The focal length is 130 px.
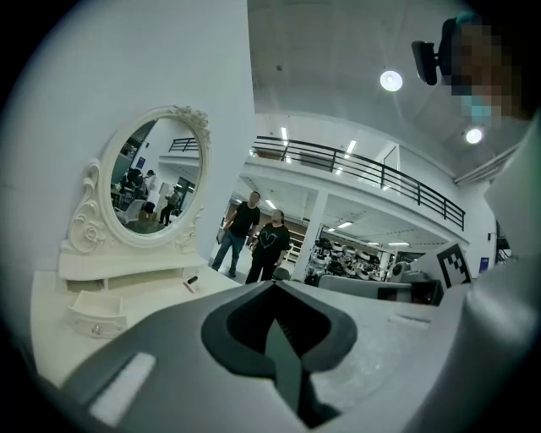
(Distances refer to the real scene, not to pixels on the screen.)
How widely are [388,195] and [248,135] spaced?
3123 millimetres

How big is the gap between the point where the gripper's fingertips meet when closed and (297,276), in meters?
2.772

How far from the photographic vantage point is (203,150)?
0.613m

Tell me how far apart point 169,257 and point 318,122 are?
186.74 inches

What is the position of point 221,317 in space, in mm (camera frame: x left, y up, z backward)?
(26, -52, -54)

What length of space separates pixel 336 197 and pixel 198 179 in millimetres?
2797

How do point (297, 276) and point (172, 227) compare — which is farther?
point (297, 276)

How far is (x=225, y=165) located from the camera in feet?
2.799

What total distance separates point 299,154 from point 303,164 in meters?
0.297

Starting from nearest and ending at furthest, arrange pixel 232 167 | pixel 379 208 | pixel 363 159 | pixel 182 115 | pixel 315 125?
pixel 182 115 → pixel 232 167 → pixel 379 208 → pixel 363 159 → pixel 315 125

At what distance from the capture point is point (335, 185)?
8.581ft

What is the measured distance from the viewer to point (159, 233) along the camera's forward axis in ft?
1.716

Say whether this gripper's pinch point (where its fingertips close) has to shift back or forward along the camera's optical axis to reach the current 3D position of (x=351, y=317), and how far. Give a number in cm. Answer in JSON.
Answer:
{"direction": "back", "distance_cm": 5.9}

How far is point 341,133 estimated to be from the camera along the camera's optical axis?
10.981 ft

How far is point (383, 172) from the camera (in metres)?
2.549

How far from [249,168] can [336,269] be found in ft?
10.182

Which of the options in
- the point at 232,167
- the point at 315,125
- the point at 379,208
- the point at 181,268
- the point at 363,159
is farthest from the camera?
the point at 315,125

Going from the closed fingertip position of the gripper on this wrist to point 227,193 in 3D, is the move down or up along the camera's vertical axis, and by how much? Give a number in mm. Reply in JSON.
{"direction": "up", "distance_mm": 260}

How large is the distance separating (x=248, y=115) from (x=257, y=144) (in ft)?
9.560

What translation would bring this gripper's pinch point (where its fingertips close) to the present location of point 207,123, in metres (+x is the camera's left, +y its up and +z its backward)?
(0.333, 0.537, -0.414)

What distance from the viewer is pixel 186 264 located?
23.12 inches

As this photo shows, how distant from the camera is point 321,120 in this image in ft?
10.670

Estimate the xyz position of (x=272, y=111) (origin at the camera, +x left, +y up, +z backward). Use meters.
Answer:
(-0.037, 3.525, -3.506)

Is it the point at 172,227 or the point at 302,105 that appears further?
the point at 302,105

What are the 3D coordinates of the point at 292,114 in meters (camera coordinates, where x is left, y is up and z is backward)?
(-0.679, 3.287, -3.393)

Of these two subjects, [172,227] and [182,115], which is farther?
[172,227]

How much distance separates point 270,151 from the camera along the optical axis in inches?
128.82
